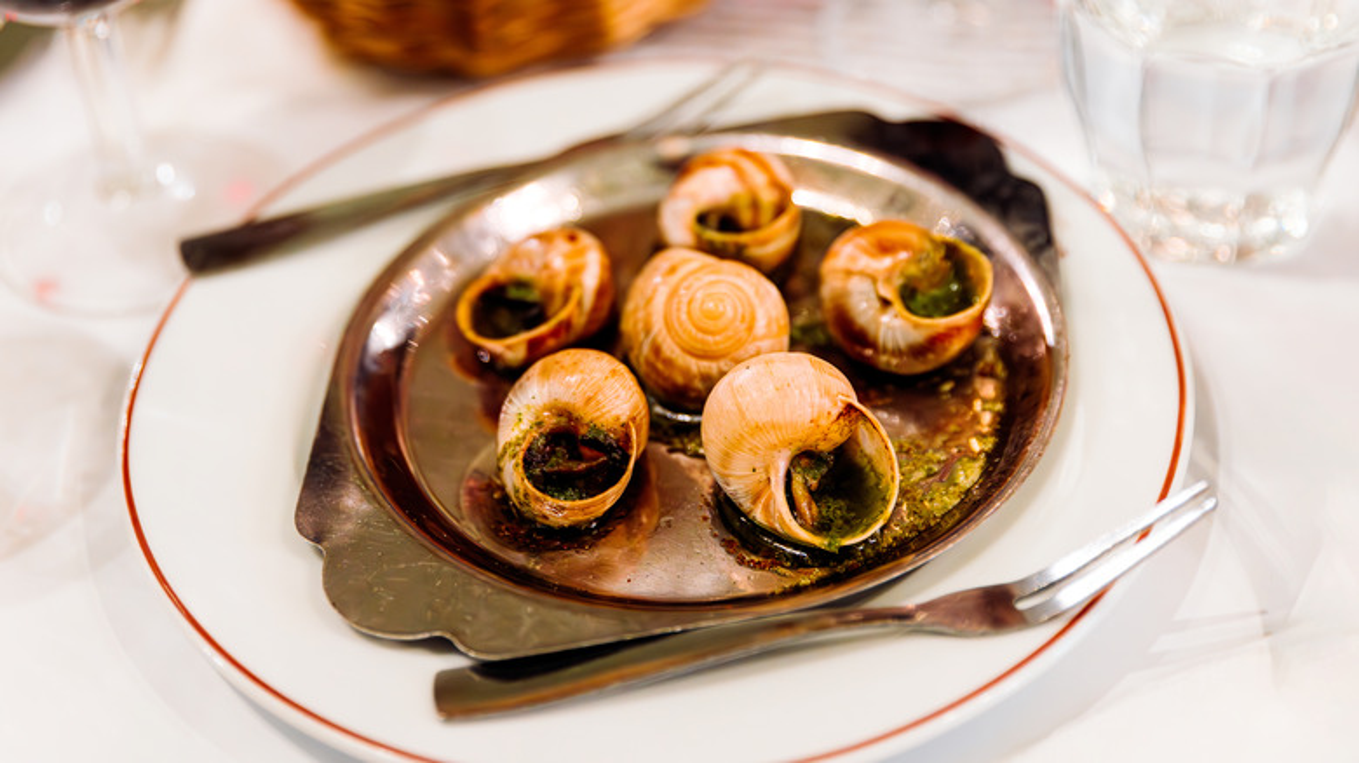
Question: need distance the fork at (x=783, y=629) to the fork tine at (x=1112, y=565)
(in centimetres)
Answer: Approximately 6.2 cm.

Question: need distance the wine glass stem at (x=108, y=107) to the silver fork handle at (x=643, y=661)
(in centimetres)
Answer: Approximately 24.8 cm.

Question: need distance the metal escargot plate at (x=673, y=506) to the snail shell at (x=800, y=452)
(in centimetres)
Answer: Approximately 2.9 cm.

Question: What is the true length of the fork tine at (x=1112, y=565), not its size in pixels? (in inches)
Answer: Approximately 1.6 in.

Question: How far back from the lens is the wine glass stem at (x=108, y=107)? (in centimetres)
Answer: Approximately 49.0 cm.

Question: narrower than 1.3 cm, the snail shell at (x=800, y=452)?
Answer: No.

